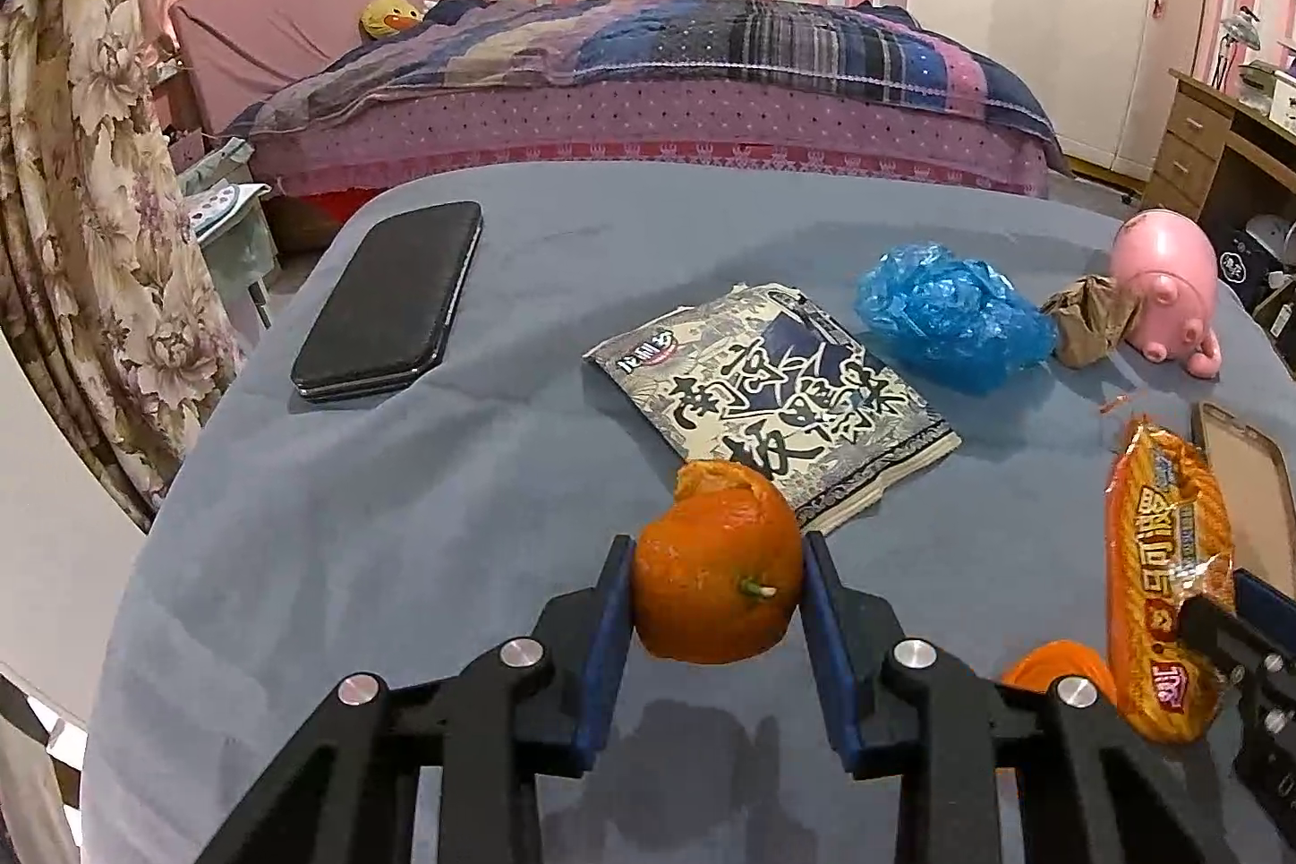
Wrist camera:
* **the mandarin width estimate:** 1.3in
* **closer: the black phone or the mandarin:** the mandarin
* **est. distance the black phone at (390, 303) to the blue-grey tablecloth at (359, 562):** 5.5in
